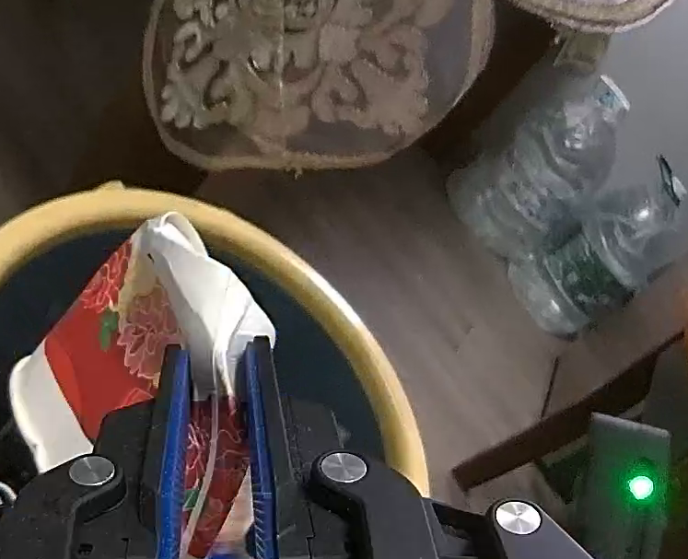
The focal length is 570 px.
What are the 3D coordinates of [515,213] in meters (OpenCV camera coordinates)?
(0.396, -0.142, 1.253)

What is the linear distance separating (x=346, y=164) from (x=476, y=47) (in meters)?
0.101

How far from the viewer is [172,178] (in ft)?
1.102

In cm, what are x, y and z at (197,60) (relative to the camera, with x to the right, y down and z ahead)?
(-7.7, -11.9, 28.5)

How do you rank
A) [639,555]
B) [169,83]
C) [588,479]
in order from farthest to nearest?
[169,83]
[588,479]
[639,555]

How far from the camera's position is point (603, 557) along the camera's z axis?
0.444ft

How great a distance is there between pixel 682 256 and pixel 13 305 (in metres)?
1.343

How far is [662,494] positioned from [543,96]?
123.6cm

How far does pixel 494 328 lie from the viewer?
1.105m

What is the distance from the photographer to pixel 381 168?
1.181 meters

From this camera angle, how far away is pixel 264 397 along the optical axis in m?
0.098

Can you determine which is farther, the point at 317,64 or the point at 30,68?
the point at 30,68

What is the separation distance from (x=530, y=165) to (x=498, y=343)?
0.406m

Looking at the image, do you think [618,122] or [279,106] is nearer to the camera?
[279,106]

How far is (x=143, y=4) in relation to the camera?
3.161 feet

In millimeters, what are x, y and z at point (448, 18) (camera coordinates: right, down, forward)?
(56, -124, 254)

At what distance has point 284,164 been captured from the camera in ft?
1.033

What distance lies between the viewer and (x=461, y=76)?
0.279 m

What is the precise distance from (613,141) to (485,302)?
19.34 inches

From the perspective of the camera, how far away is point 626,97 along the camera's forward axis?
122.0cm

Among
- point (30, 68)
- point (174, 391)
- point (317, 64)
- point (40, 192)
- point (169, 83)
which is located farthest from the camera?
point (30, 68)

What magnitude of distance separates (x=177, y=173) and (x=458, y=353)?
71.9 centimetres

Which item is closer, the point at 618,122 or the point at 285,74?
the point at 285,74
